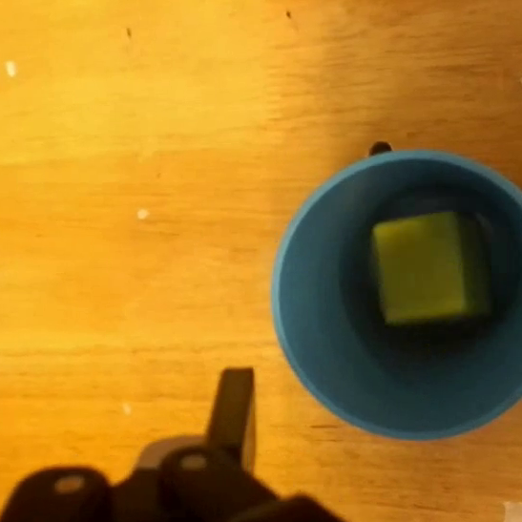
> I'm curious how wide the yellow block is. Reply in plain English.
That'd be about 1.7 inches.
